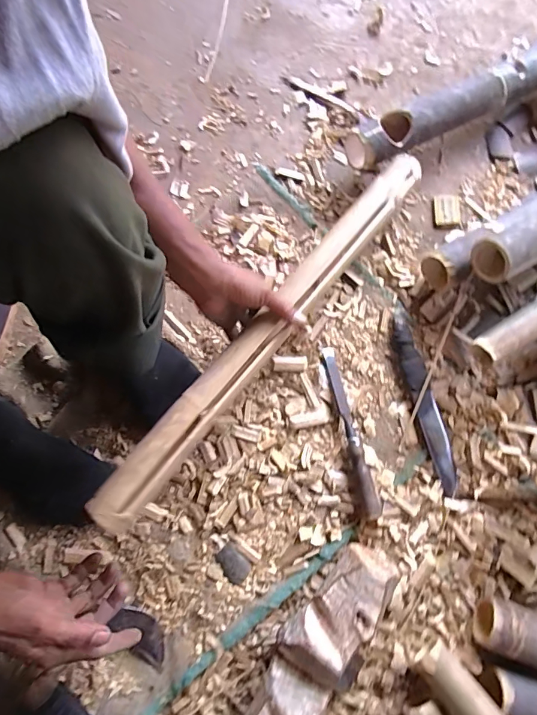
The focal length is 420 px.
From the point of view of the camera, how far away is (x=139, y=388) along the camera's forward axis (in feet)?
1.922

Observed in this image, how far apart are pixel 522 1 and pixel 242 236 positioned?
77.3cm

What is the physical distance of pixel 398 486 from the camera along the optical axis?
609 mm

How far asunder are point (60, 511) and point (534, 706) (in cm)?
63.5

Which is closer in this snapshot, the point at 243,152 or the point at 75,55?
the point at 75,55

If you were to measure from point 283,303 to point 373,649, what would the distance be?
0.462m

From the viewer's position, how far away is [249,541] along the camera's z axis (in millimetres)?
579

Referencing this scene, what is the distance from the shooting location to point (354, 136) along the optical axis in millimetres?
654

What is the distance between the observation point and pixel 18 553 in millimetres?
558

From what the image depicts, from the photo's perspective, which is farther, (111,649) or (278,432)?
(278,432)

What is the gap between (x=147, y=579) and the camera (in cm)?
56.0

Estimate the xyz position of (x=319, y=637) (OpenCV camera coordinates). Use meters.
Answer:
(0.061, 0.336, 0.509)

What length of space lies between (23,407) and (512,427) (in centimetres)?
71.0

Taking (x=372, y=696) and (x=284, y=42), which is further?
(x=284, y=42)

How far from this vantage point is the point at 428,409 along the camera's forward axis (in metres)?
0.628

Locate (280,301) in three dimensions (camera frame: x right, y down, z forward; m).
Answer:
(0.015, -0.070, 0.531)

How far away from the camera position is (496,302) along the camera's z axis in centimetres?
67.5

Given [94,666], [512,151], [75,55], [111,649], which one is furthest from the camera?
[512,151]

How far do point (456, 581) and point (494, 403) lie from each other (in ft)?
0.840

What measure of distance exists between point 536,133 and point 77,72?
85.7 centimetres

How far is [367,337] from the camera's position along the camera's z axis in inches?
25.86

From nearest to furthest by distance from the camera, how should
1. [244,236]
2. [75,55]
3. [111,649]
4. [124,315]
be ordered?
[75,55], [124,315], [111,649], [244,236]

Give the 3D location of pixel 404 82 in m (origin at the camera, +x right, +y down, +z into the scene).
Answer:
(0.251, -0.506, 0.782)
